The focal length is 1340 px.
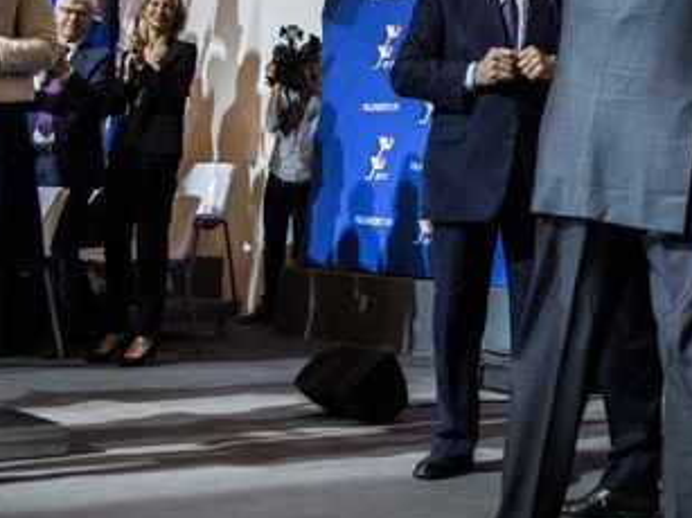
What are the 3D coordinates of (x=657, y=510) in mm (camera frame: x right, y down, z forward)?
(777, 628, 3324)

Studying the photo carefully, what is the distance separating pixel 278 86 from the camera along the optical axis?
27.9ft

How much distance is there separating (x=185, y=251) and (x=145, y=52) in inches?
40.6

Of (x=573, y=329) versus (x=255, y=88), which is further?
(x=255, y=88)

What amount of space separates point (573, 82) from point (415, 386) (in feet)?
12.5

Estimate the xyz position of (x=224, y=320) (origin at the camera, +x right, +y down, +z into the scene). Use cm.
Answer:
(-75, 38, 845)

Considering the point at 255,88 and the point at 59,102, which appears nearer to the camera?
the point at 59,102

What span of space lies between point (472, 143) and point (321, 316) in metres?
4.12

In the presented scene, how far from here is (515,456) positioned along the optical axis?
237 cm

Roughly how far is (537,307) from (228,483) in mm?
1488

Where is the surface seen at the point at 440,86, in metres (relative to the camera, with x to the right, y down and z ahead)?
(0.27, -0.50, 3.85)

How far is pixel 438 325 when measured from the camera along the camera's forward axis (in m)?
3.83

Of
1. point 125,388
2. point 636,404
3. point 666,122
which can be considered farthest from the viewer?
point 125,388

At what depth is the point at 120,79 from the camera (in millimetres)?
6553

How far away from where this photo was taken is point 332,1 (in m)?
8.28

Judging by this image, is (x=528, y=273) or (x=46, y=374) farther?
(x=46, y=374)

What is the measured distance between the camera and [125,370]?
241 inches

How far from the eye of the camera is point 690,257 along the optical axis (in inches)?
86.3

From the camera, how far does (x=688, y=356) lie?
2186 mm

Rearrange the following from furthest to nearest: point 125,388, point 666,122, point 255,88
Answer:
point 255,88 > point 125,388 > point 666,122

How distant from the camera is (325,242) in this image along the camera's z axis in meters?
8.11

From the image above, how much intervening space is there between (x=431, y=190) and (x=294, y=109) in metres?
4.66

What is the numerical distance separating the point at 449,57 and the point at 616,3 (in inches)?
68.6
